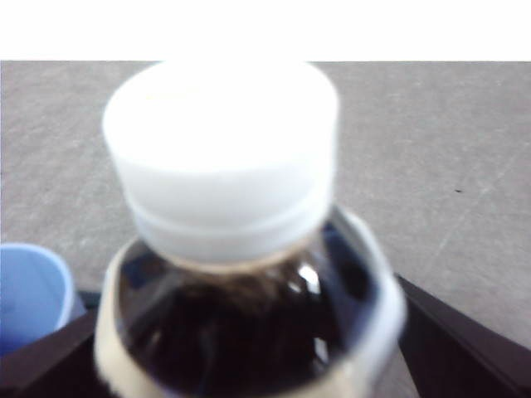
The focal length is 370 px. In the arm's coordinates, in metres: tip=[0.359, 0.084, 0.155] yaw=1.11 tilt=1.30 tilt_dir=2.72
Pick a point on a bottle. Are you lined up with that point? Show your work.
Bottle: at (225, 166)
Spot straight below the gripper: (275, 287)
Error right in the image ≈ -0.011 m
Error up in the image ≈ 0.018 m
Image right, in the arm's axes = (cos(yaw), sin(yaw)) = (cos(1.11), sin(1.11)) = (0.445, 0.896)
Image up, in the arm's axes = (-sin(yaw), cos(yaw)) = (-0.896, 0.445)
Move = error right × image right + error up × image up = -0.011 × (0.445, 0.896) + 0.018 × (-0.896, 0.445) = (-0.021, -0.002) m
Target = tip + move = (0.359, 0.084) + (-0.021, -0.002) = (0.338, 0.082) m
Distance to move = √((-0.021)² + (-0.002)²) = 0.021 m
Lined up (within 0.02 m)? 0.021 ≥ 0.02, so no
